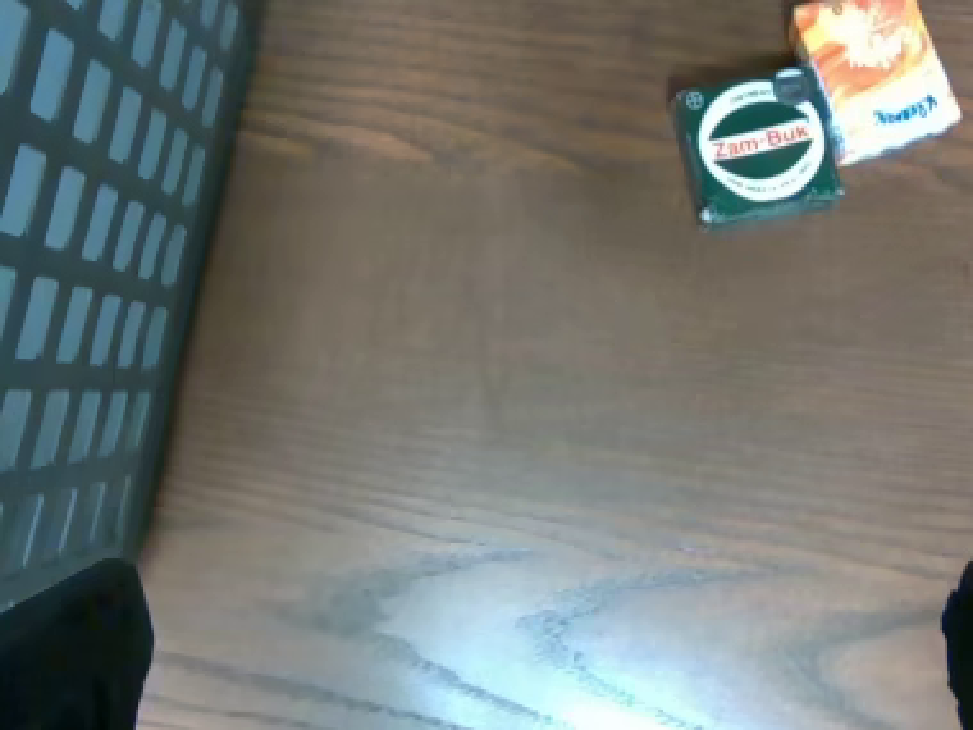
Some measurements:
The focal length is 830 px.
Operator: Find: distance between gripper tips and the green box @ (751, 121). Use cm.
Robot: 31.7 centimeters
